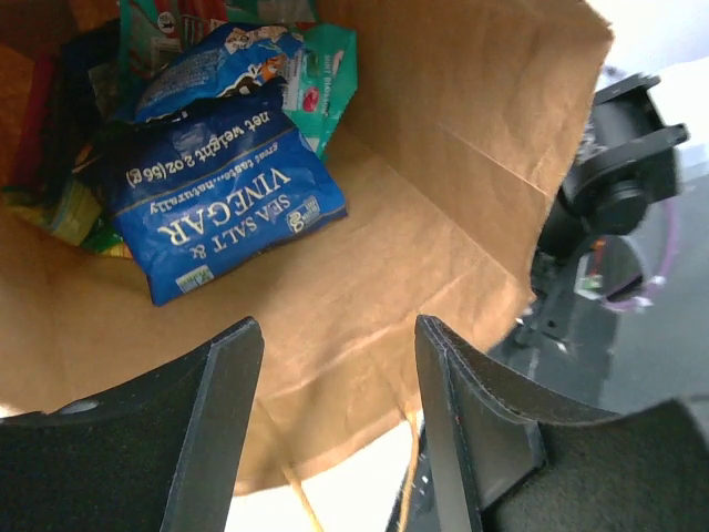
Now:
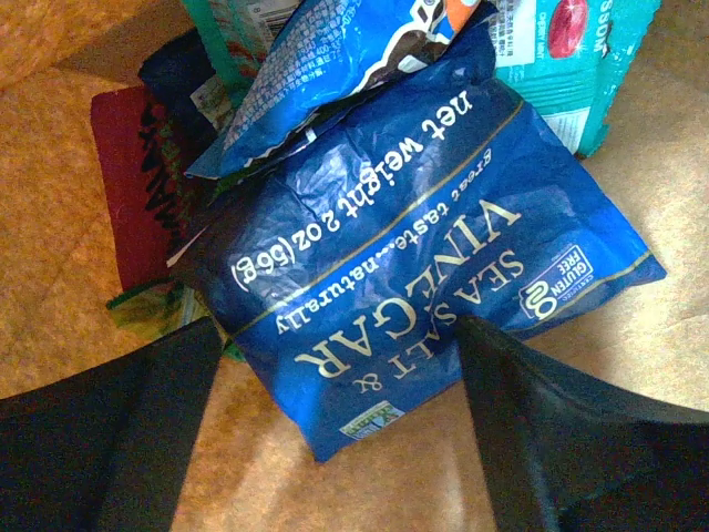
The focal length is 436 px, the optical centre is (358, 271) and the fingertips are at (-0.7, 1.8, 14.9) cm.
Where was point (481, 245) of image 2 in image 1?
[270, 190]
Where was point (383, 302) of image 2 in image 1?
[214, 203]
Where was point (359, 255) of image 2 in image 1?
[204, 179]
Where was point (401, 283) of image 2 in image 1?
[225, 195]
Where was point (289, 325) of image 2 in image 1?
[158, 209]
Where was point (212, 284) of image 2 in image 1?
[110, 181]
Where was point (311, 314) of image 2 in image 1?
[172, 205]
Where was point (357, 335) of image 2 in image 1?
[197, 219]
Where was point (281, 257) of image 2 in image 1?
[158, 173]
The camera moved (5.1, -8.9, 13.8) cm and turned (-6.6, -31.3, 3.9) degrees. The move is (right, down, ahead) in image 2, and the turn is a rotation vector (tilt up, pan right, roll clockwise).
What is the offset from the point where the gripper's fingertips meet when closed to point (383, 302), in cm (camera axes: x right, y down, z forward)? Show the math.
Match in image 1: (214, 203)
Lens distortion: small
Without the rotation = (214, 203) rotated by (6.6, 31.3, -3.9) degrees = (452, 154)
Shift in y = 154 - 302 = -148 px
Pixels from centre = 154 - 271 = -117 px
Depth = (focal length × move down - pixels from centre × move ahead) / shift = (436 × (-8.9) - (-117) × 13.8) / (-148) = (-3880.4 - (-1614.6)) / (-148) = -2265.8 / (-148) = 15.3 cm
Right of the camera = (x - centre x) × depth / focal length = (383 - 358) × 15.3 / 436 = 0.9 cm
Down from the camera = (y - centre y) × depth / focal length = (302 - 271) × 15.3 / 436 = 1.1 cm
From the fingertips = (right, down, depth) - fingertips = (0.9, 1.1, 15.3) - (-0.7, 1.8, 14.9) = (1.6, -0.7, 0.4) cm
If I closed now, would that point be between the fingertips? maybe
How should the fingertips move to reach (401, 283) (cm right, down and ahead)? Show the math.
Match in image 1: (225, 195)
Lens distortion: small
Without the rotation = (225, 195) rotated by (6.6, 31.3, -3.9) degrees = (462, 144)
Shift in y = 144 - 283 = -139 px
Pixels from centre = 144 - 271 = -127 px
Depth = (focal length × move down - pixels from centre × move ahead) / shift = (436 × (-8.9) - (-127) × 13.8) / (-139) = (-3880.4 - (-1752.6)) / (-139) = -2127.8 / (-139) = 15.3 cm
Right of the camera = (x - centre x) × depth / focal length = (401 - 358) × 15.3 / 436 = 1.5 cm
Down from the camera = (y - centre y) × depth / focal length = (283 - 271) × 15.3 / 436 = 0.4 cm
From the fingertips = (right, down, depth) - fingertips = (1.5, 0.4, 15.3) - (-0.7, 1.8, 14.9) = (2.2, -1.4, 0.4) cm
If I closed now, would that point be between the fingertips? maybe
